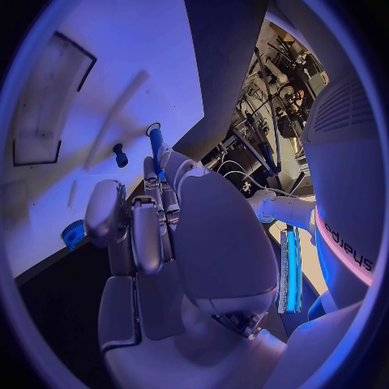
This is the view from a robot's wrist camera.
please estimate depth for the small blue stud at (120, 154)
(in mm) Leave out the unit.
105
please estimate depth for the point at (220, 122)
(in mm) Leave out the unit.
333
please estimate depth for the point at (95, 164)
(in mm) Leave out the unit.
99
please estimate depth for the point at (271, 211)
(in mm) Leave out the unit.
389
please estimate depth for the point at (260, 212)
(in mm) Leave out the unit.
410
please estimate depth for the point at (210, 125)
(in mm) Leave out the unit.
295
